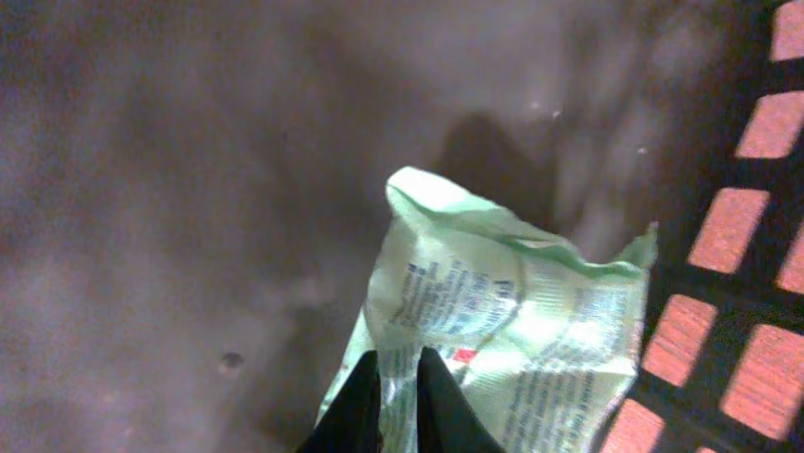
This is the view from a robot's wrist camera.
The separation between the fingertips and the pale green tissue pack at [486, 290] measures 28 millimetres.
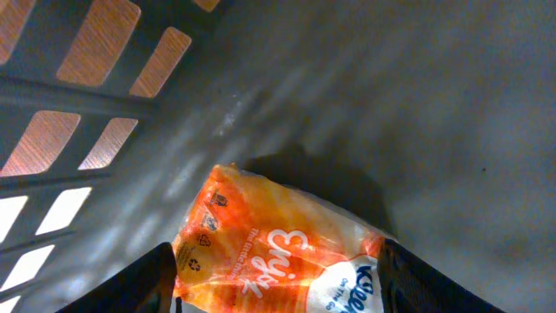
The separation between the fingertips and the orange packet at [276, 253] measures 6 millimetres.
